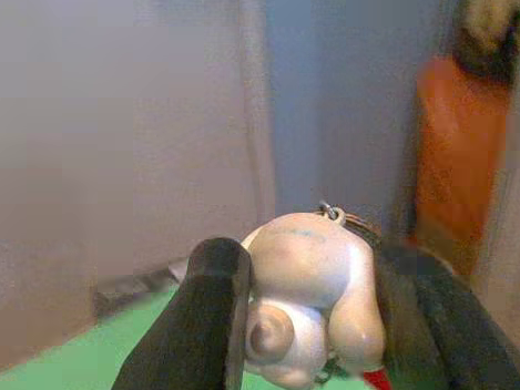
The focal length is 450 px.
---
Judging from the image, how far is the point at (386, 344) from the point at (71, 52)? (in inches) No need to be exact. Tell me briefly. Estimated: 26 inches.
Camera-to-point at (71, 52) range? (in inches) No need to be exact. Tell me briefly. The depth is 25 inches.
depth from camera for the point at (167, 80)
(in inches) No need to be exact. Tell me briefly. 28 inches from the camera.
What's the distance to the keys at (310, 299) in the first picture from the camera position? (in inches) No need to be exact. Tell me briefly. It's 4 inches away.
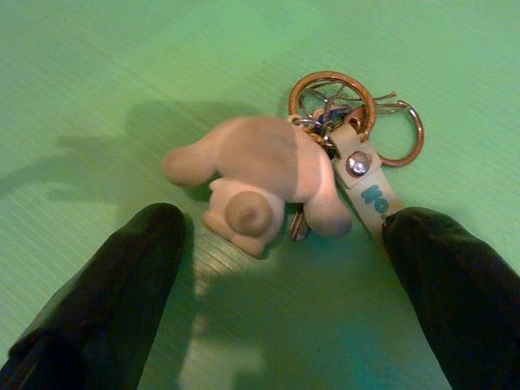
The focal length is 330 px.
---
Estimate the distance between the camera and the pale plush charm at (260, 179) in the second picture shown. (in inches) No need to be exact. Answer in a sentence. The pale plush charm at (260, 179) in the second picture shown sits about 4 inches away.
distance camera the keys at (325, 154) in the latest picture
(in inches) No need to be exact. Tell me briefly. 4 inches or so.
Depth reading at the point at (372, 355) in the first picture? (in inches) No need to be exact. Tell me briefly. It's roughly 3 inches from the lens.
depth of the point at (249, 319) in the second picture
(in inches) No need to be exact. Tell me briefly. Approximately 4 inches.
